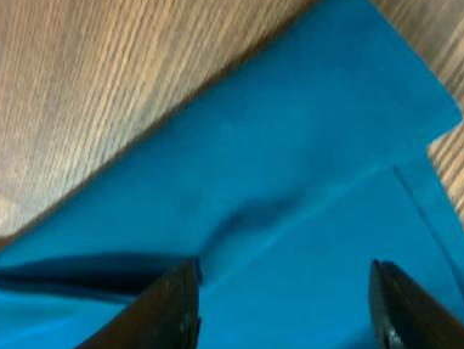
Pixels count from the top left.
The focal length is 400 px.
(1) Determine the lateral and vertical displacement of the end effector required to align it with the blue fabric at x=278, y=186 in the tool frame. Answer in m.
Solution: left 0.008 m, down 0.036 m
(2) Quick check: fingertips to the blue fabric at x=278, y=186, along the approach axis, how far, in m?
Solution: roughly 0.097 m
